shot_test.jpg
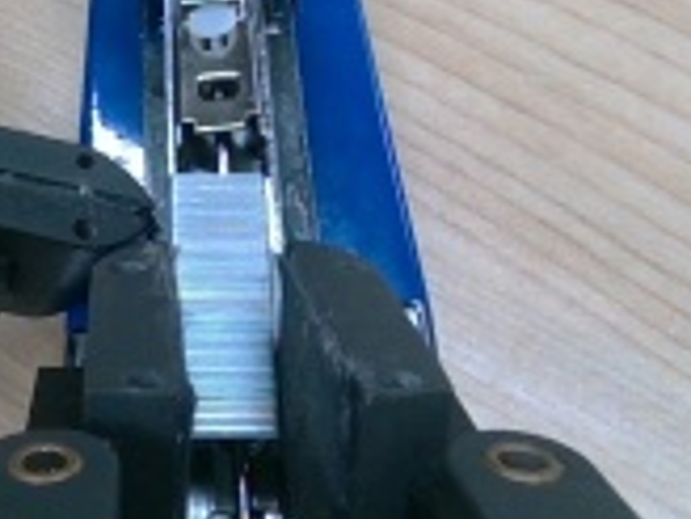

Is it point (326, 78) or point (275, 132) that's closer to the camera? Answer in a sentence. When point (326, 78) and point (275, 132) are compared by distance to the camera, the closer is point (275, 132).
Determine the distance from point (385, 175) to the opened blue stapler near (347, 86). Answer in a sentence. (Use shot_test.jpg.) distance from point (385, 175) to the opened blue stapler near (347, 86) is roughly 0.018 m
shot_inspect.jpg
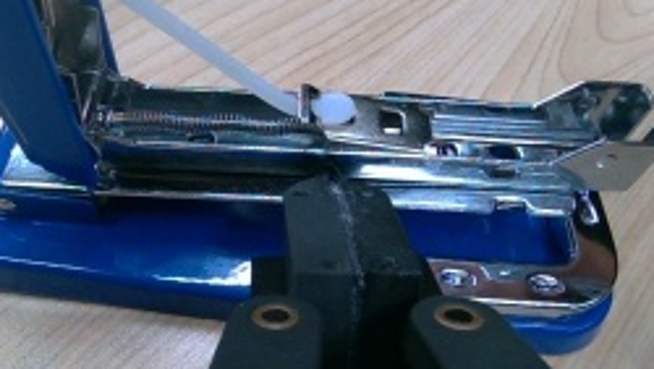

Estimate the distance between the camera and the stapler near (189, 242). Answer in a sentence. The stapler near (189, 242) has a depth from the camera of 0.110 m.
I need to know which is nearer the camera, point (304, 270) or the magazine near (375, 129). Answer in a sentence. Looking at point (304, 270) and the magazine near (375, 129), the camera sits closer to point (304, 270).
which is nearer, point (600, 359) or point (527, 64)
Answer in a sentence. In the depth comparison of point (600, 359) and point (527, 64), the closer one is point (600, 359).
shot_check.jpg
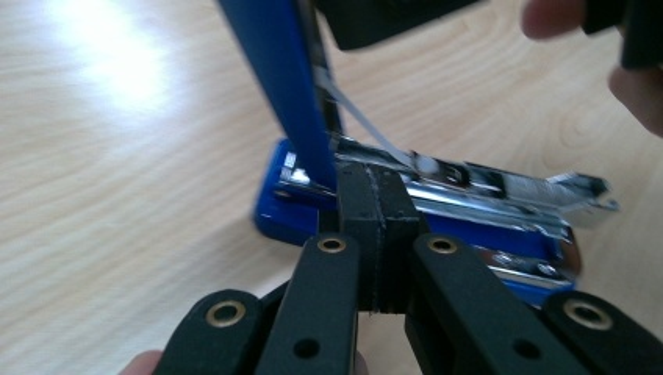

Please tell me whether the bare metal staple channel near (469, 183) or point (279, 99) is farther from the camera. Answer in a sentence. Checking the bare metal staple channel near (469, 183) against point (279, 99), the farther from the camera turns out to be the bare metal staple channel near (469, 183).
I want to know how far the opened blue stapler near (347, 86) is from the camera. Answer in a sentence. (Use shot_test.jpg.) The camera sees the opened blue stapler near (347, 86) at a depth of 0.158 m.
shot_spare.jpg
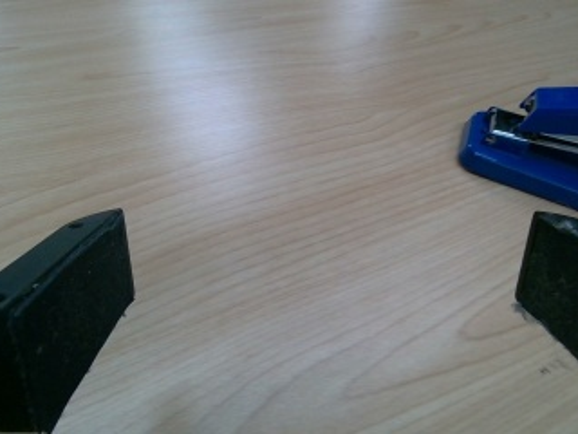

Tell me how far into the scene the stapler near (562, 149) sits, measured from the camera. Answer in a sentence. From the lens, the stapler near (562, 149) is about 0.205 m away.
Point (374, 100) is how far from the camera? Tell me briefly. Looking through the camera, point (374, 100) is about 0.248 m away.
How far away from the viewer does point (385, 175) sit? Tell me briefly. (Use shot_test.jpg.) The range from the camera to point (385, 175) is 0.152 m.
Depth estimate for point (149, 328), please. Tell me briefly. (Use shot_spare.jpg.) Point (149, 328) lies at roughly 0.134 m from the camera.
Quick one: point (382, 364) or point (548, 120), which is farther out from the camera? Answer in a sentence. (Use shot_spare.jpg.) Ranking point (548, 120) and point (382, 364) by depth, the farther comes out as point (548, 120).
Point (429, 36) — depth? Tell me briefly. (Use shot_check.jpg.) Point (429, 36) has a depth from the camera of 0.261 m.
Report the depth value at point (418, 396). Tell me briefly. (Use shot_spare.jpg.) The image puts point (418, 396) at a depth of 0.128 m.
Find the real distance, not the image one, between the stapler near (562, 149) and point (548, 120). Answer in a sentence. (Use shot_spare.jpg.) The 3D distance between the stapler near (562, 149) and point (548, 120) comes to 0.024 m.
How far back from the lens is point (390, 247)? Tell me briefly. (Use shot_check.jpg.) Point (390, 247) sits 0.065 m from the camera.
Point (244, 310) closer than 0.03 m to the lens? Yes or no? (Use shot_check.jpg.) No
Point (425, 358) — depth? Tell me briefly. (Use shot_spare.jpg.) The depth at point (425, 358) is 0.137 m.
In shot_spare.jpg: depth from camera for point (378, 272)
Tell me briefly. The camera is separated from point (378, 272) by 0.160 m.
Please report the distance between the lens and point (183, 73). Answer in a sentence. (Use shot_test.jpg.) Judging by eye, point (183, 73) is 0.125 m from the camera.
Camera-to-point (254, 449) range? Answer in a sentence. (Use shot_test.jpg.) The estimated depth of point (254, 449) from the camera is 0.098 m.
